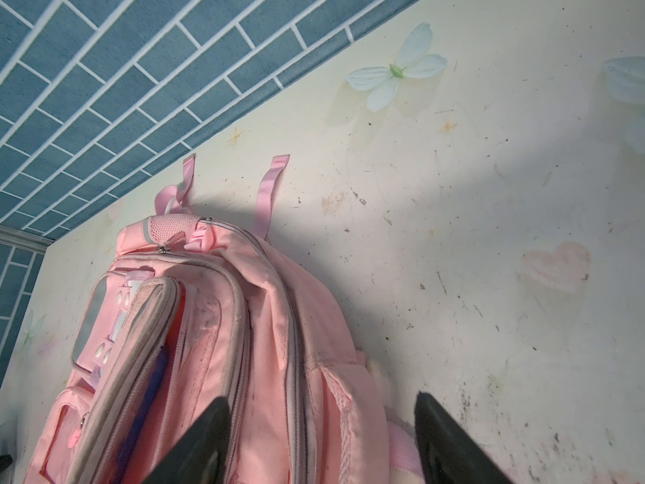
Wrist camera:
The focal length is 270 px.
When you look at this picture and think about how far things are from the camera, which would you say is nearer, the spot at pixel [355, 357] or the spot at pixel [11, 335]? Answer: The spot at pixel [355, 357].
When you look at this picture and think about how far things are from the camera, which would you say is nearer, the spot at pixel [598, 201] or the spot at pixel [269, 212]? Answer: The spot at pixel [598, 201].
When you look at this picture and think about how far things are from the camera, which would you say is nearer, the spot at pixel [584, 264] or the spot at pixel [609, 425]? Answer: The spot at pixel [609, 425].
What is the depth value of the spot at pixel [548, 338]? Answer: ~17.9 cm.
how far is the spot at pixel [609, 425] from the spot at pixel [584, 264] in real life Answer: ~9.0 cm.
